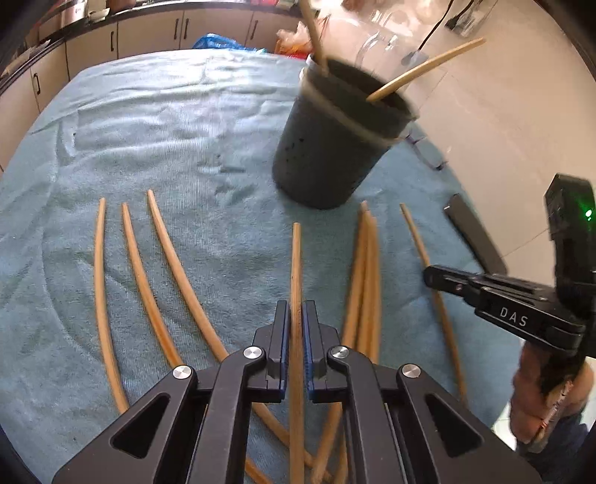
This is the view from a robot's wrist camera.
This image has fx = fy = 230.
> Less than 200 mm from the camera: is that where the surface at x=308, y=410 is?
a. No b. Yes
b.
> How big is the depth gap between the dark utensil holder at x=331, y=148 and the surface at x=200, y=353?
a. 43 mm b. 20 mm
b.
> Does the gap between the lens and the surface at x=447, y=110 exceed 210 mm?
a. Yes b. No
a.
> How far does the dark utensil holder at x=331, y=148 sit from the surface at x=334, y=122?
19 mm
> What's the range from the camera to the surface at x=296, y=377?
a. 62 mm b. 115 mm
b.
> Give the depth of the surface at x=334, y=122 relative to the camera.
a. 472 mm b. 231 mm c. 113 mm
c.
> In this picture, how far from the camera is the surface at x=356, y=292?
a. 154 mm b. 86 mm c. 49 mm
a.
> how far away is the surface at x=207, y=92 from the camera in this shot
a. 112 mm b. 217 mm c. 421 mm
b.
